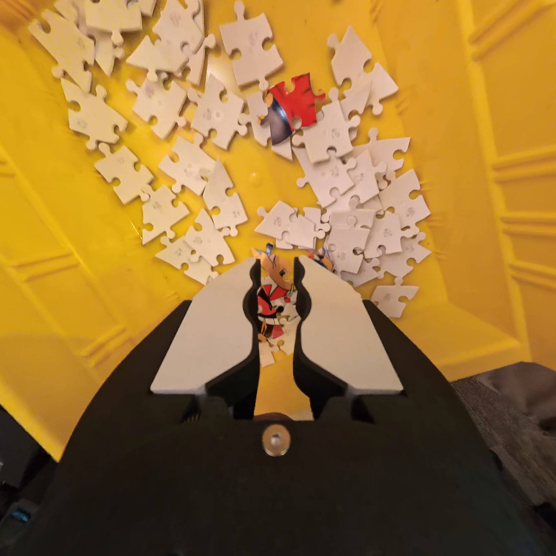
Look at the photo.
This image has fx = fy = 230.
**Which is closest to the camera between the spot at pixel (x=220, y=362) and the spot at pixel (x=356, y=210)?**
The spot at pixel (x=220, y=362).

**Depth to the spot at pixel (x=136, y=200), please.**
157 mm.

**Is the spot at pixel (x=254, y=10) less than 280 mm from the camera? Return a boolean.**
True

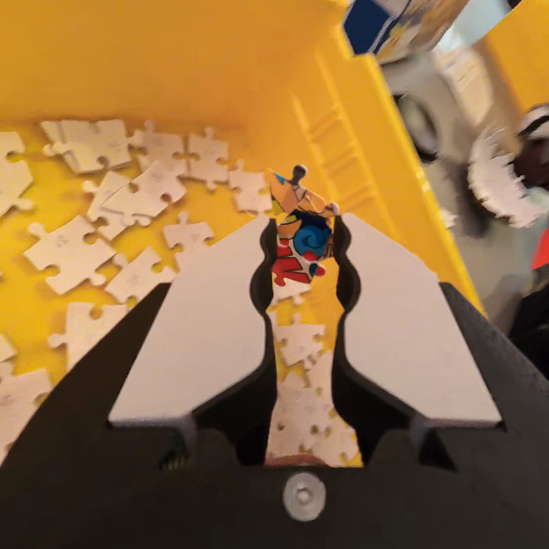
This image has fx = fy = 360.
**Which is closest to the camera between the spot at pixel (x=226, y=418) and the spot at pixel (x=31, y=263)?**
The spot at pixel (x=226, y=418).

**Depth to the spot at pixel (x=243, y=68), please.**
192 mm.

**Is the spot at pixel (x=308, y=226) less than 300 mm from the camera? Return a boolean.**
True

